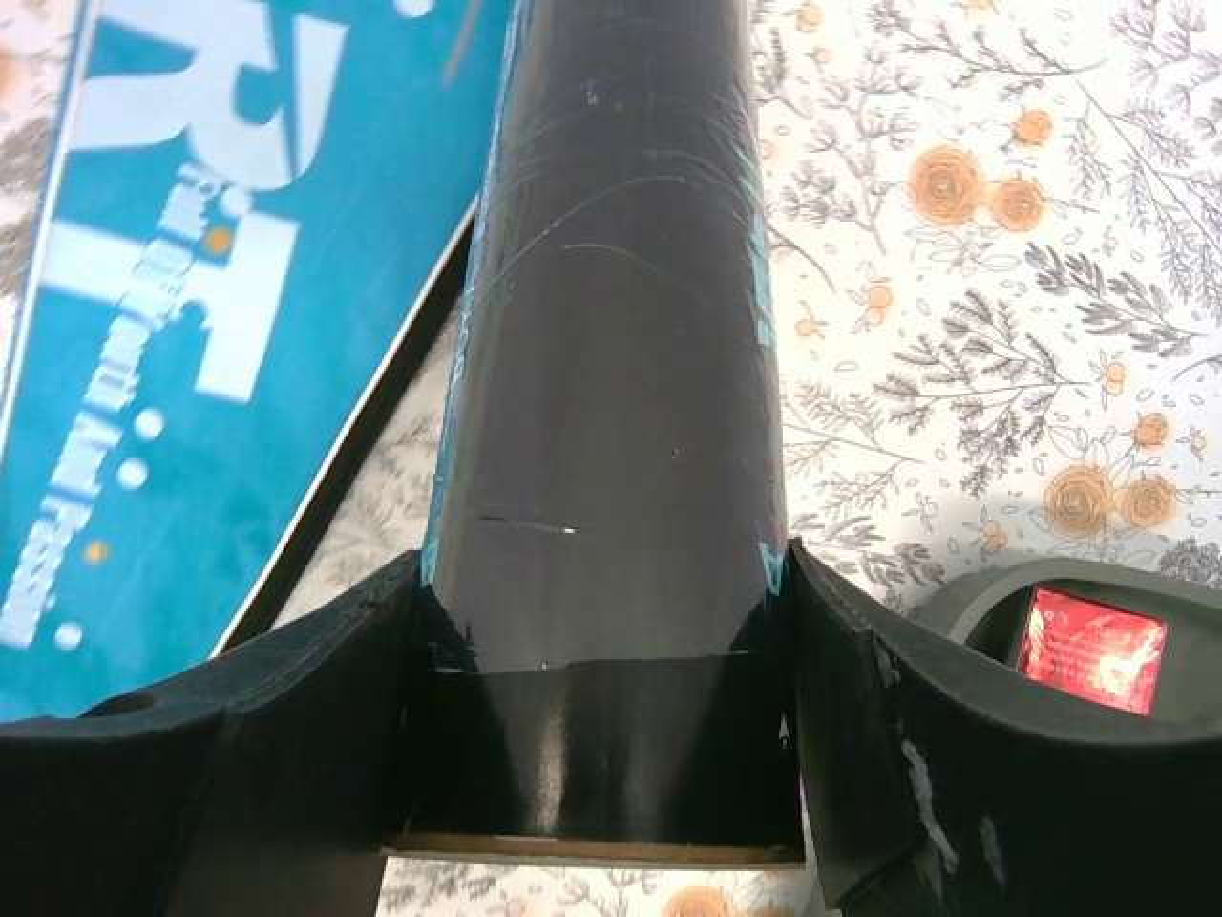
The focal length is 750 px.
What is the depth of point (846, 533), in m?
0.39
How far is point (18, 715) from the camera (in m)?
0.33
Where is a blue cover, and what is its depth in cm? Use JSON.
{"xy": [270, 163], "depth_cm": 32.9}
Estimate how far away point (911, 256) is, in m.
0.38
